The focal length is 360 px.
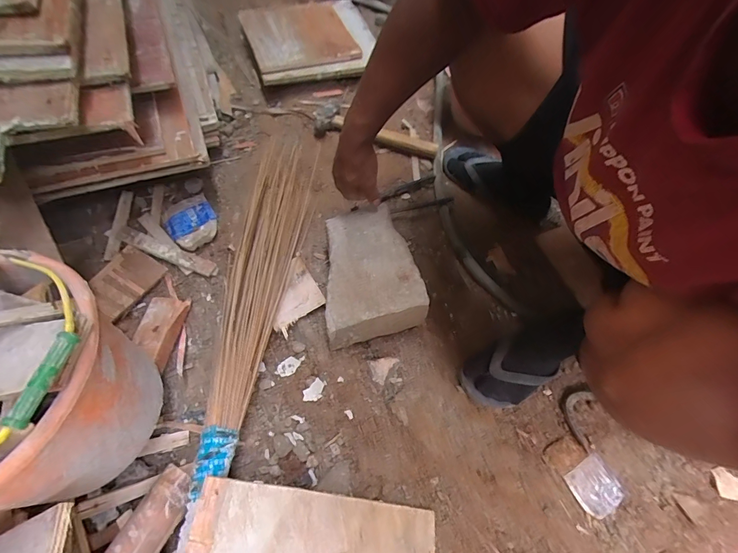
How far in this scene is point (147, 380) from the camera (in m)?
0.504

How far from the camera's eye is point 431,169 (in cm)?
85.7

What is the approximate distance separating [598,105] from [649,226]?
112 mm

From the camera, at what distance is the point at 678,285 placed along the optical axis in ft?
0.776

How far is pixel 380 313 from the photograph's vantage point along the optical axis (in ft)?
1.829

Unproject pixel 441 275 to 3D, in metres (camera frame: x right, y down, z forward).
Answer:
(0.146, -0.002, 0.733)

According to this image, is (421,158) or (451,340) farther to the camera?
(421,158)

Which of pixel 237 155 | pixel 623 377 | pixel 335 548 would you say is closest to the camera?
pixel 623 377

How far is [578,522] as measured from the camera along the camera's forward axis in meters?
0.552

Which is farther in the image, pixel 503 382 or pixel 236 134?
pixel 236 134

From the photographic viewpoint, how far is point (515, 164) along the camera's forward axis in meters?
0.815

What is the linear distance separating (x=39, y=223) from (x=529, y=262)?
878mm

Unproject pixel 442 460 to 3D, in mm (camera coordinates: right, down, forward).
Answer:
(112, 280, 554)

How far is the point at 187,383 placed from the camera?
618 millimetres

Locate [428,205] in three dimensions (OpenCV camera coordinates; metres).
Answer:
(0.131, -0.156, 0.808)

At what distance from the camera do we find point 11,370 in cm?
33.6

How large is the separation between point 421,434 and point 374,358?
0.468 feet

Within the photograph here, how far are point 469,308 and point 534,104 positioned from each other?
14.43 inches

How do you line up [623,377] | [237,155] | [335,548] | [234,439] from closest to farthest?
[623,377]
[335,548]
[234,439]
[237,155]

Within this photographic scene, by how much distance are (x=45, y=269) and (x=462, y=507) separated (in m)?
0.619

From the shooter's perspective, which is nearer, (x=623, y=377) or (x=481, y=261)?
(x=623, y=377)

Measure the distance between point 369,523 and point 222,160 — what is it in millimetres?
748

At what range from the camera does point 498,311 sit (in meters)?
0.704
